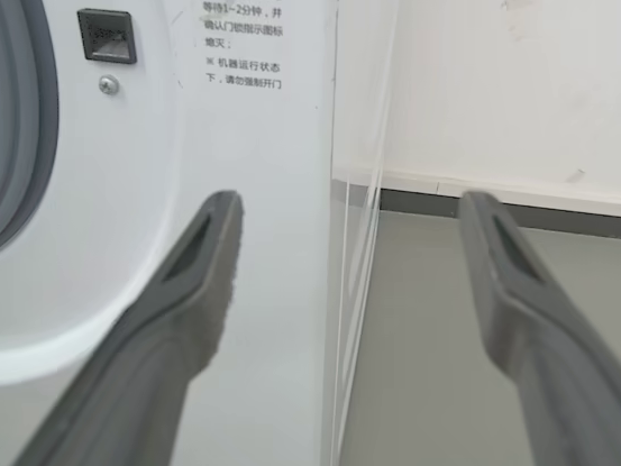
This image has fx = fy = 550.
Of point column 434, row 325 and point column 376, row 436, the one nearer the lens is point column 376, row 436.
The vector from point column 255, row 28 to point column 434, row 325 has a length of 60.5 cm.
The nearer to the camera, of point column 249, row 76 and point column 524, row 350, is point column 524, row 350.
